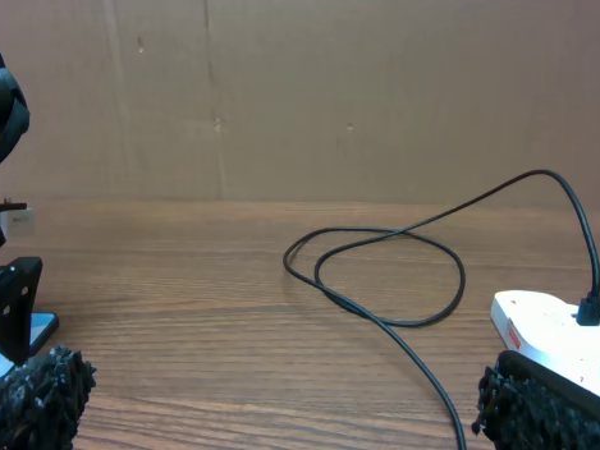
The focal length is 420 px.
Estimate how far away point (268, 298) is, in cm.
41.8
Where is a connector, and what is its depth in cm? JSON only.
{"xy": [592, 303], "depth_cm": 28.1}
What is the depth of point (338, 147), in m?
0.60
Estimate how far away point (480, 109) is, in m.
0.55
